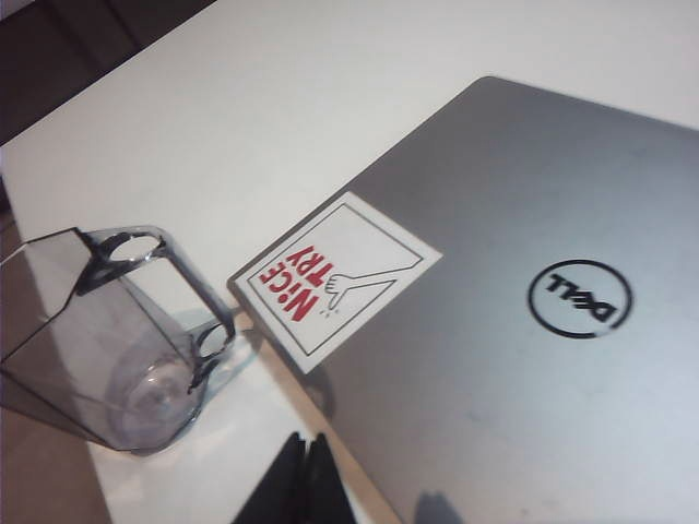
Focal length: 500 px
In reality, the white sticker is 92 mm wide.
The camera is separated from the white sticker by 271 mm.
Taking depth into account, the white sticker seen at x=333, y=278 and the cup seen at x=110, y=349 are 113 mm apart.
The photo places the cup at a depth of 227 mm.
